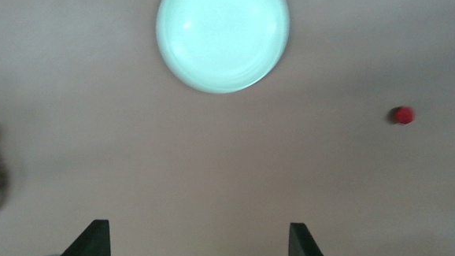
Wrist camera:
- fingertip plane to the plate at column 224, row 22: 34.7 centimeters
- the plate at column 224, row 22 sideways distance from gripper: Right by 1.9 centimeters
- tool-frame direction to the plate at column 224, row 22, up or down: Up
